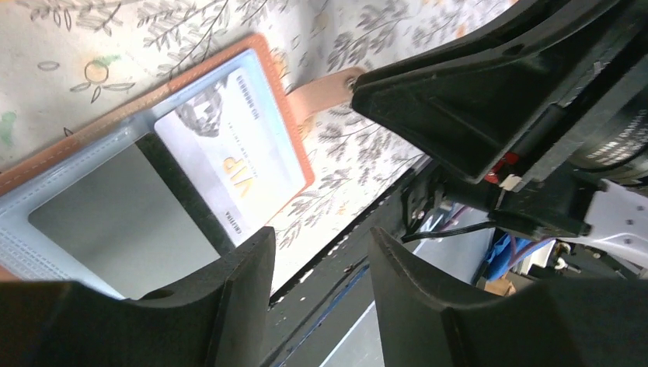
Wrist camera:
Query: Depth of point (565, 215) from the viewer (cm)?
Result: around 31.9 cm
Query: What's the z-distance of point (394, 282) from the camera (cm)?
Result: around 9.2 cm
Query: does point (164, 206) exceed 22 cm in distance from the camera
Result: no
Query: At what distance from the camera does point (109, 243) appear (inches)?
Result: around 5.6 in
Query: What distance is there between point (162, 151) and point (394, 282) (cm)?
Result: around 11.6 cm
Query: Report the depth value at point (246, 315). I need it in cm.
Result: around 9.3 cm
